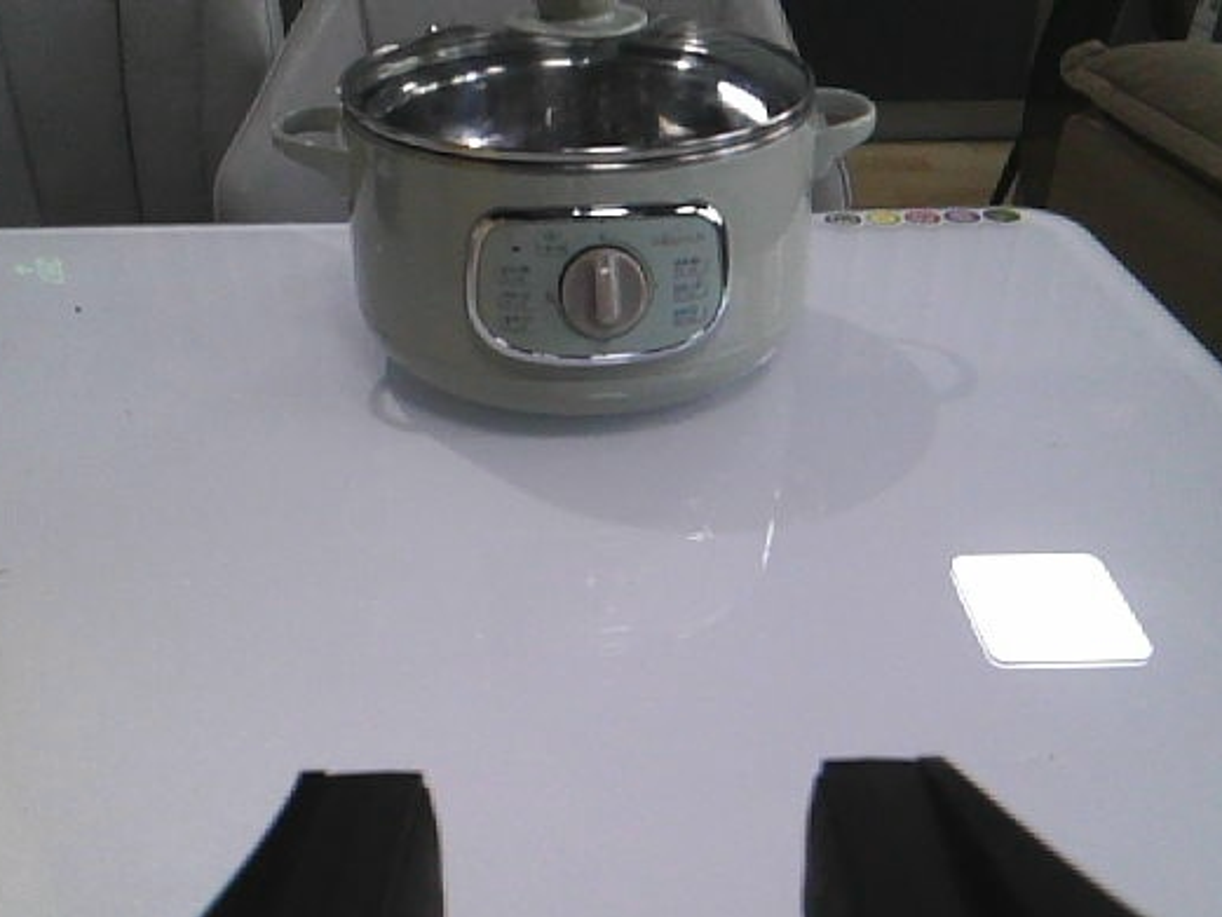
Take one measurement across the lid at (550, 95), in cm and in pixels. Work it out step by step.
Physical size ≈ 23.1 cm
Edge pixels: (343, 105), (812, 84)
Size in pixels = √((812 - 343)² + (105 - 84)²) = 469 px
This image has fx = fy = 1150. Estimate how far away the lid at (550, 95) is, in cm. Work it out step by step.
Distance from the camera = focal length · physical size / size in pixels = 1150 · 23.1 / 469 = 56.6 cm
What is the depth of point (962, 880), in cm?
9.3
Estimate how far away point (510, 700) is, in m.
0.42
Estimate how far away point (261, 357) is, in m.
0.66
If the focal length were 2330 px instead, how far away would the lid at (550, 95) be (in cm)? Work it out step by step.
Distance from the camera = focal length · physical size / size in pixels = 2330 · 23.1 / 469 = 114.8 cm
